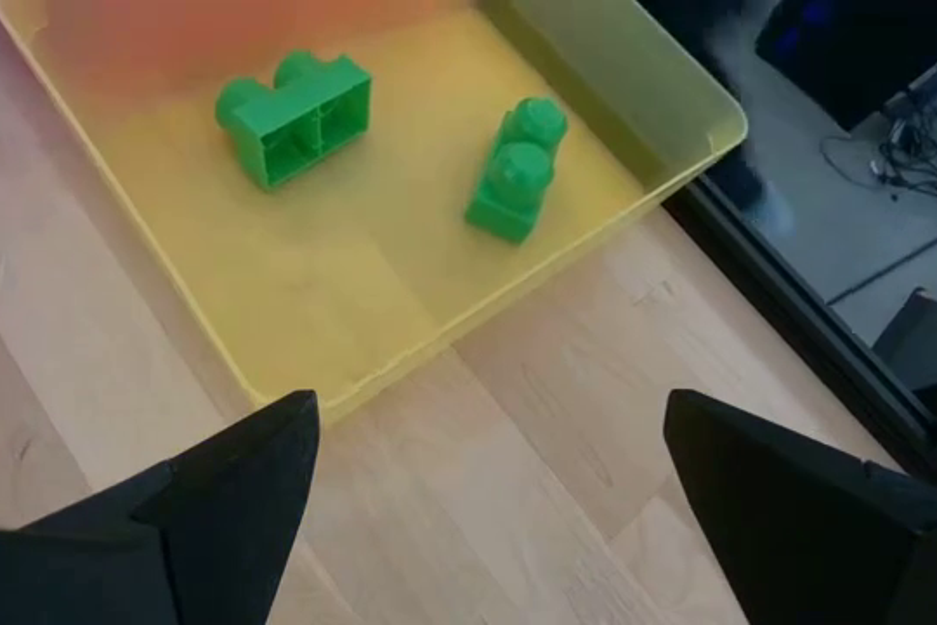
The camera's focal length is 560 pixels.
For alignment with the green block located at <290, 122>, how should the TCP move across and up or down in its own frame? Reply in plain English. The in-plane displacement from the gripper axis to the green block located at <290, 122> amounts to 7.3 cm left and 4.9 cm up.
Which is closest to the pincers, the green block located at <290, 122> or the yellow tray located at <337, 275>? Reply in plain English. For the green block located at <290, 122> versus the yellow tray, the item nearer the tool tip is the yellow tray.
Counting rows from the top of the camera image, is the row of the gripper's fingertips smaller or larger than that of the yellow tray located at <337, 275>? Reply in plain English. The row number is larger for the gripper's fingertips.
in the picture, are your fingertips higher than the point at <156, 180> No.
